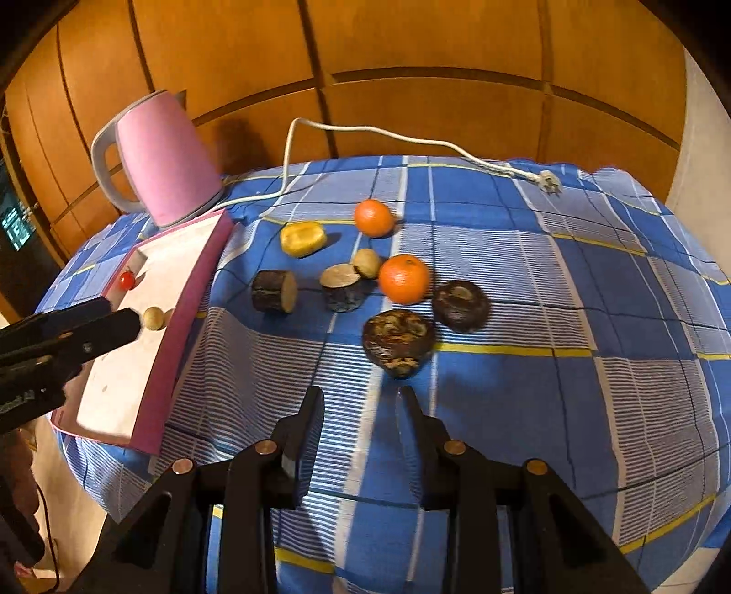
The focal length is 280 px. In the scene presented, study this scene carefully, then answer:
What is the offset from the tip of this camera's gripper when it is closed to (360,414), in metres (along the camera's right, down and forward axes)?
(-0.001, 0.021, 0.035)

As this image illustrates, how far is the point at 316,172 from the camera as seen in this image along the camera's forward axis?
412mm

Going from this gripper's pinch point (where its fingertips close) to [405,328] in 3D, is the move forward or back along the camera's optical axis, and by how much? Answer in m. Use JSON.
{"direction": "forward", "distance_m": 0.046}

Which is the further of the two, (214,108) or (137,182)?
(214,108)

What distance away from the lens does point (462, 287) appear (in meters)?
0.19

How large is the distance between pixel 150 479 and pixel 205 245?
0.23 m

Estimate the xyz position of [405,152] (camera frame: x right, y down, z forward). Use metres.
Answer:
(0.079, -0.290, 0.423)

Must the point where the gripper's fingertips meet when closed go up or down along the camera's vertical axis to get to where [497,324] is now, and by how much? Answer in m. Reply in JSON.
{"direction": "up", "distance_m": 0.033}

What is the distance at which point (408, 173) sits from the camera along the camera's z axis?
36.4 centimetres

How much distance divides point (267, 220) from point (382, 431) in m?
0.28

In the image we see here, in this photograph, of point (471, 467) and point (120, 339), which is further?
point (120, 339)

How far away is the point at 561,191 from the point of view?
304 millimetres

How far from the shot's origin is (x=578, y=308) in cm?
19.0

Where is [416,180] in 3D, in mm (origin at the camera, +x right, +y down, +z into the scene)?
(78, -191, 349)

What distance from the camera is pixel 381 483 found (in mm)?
132

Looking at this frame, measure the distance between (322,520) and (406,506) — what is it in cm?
4.5

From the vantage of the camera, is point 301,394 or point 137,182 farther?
point 137,182

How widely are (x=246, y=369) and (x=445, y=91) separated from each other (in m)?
0.48

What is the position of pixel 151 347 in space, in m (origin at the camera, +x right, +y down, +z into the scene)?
(-0.203, 0.027, 0.218)

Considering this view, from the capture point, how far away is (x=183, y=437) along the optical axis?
0.522 feet

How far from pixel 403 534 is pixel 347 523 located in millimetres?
29

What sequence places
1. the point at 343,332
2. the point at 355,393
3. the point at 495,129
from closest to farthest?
the point at 355,393
the point at 343,332
the point at 495,129

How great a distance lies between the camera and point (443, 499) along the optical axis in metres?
0.06

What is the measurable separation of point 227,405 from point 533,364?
0.21 metres

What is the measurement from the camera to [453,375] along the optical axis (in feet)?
0.57

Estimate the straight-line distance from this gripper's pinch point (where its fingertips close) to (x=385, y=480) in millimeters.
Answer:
52

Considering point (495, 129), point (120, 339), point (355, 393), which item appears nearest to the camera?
point (120, 339)
